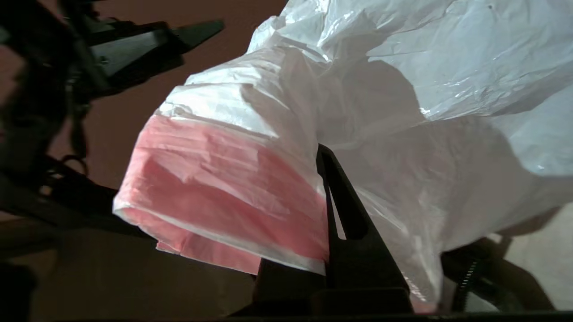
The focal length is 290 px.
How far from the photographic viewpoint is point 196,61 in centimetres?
66.8
